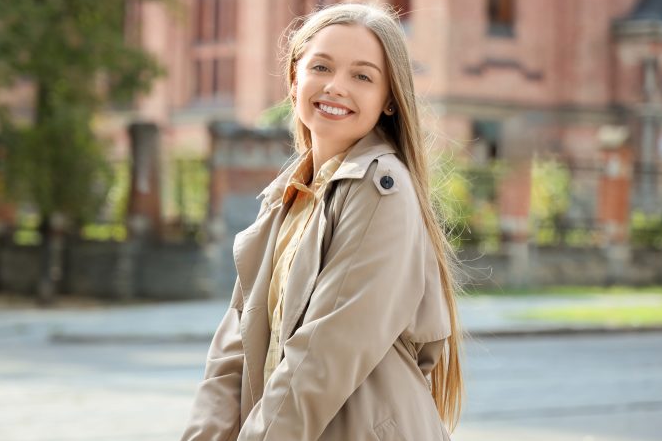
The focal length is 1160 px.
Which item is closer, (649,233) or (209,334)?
(209,334)

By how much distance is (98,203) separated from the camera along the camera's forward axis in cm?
2038

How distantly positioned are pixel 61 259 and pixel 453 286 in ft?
60.8

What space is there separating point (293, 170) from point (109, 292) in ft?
59.3

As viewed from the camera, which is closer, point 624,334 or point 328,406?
point 328,406

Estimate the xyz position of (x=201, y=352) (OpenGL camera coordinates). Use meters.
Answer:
(-1.50, -1.52, -13.31)

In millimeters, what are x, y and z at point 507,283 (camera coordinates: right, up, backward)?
(3470, -1239, -22762)

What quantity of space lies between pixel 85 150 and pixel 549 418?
13.3m

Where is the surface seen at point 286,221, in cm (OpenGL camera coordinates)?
(-11, 0, -280)

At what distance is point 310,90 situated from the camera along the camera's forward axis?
2.73 m

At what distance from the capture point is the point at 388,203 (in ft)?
8.29

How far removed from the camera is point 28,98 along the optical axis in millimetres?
34127

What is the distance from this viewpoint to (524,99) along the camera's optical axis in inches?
1388

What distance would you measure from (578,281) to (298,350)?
2201 centimetres

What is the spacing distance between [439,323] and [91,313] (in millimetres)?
15620

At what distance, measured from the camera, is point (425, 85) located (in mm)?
33614

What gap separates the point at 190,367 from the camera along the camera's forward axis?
1152cm

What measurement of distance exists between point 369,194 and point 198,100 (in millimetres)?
38461

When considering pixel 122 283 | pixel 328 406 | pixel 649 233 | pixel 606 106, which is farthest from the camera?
pixel 606 106

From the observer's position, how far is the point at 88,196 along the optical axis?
65.6 ft

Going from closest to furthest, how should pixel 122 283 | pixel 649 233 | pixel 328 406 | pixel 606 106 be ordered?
1. pixel 328 406
2. pixel 122 283
3. pixel 649 233
4. pixel 606 106

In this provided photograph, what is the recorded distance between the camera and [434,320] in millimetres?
2607

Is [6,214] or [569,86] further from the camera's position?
[569,86]
